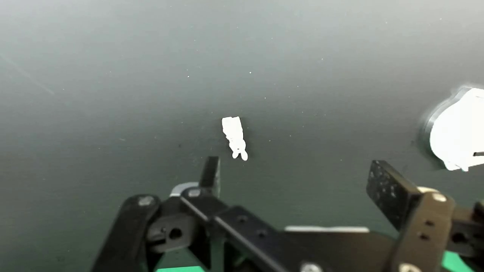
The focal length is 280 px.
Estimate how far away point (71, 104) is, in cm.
53.9
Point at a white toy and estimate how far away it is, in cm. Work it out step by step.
Pixel: (231, 122)
Edge pixels: (230, 116), (238, 155)
Size in pixels = √((238 - 230)² + (155 - 116)²) = 40 px
True size ≈ 8.4 cm
Depth = focal length × true size / size in pixels = 280 × 8.4 / 40 = 58.8 cm
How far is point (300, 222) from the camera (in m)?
0.69
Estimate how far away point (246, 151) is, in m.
0.61
